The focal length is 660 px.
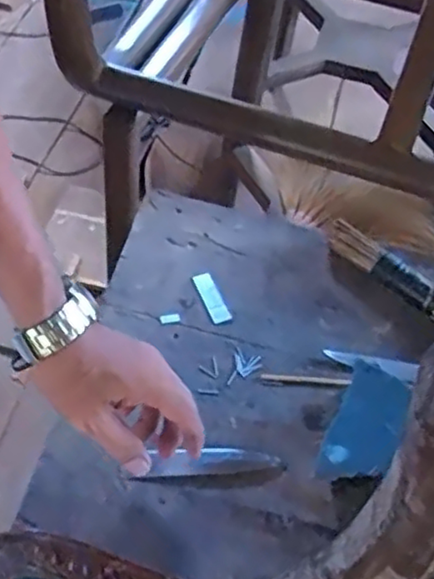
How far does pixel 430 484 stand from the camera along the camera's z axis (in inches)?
9.64

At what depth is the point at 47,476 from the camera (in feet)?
1.741

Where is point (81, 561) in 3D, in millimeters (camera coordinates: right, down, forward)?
(-100, 200, 465)

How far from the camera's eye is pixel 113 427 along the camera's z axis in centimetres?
46.8

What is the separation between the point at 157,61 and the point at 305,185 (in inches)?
14.83

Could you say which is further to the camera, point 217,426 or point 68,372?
point 217,426

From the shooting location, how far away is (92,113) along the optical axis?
1.842 meters

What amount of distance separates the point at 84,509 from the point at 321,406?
0.233m

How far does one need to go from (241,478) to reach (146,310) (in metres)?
0.193

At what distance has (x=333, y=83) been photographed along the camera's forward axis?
5.613 feet

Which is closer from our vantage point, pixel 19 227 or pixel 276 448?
pixel 19 227

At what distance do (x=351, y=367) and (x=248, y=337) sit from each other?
101 mm

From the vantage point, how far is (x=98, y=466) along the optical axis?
21.36 inches

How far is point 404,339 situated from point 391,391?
8.6 centimetres

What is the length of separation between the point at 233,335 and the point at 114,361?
20.3 cm

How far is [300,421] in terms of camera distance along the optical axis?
23.50 inches

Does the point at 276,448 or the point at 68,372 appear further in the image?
the point at 276,448

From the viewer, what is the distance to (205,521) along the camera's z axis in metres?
0.532

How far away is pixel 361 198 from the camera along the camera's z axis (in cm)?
128.1

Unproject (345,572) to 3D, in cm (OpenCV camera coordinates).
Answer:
(6.4, 14.4, 33.0)

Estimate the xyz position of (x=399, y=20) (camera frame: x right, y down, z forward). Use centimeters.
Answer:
(39.5, -58.5, 148.9)
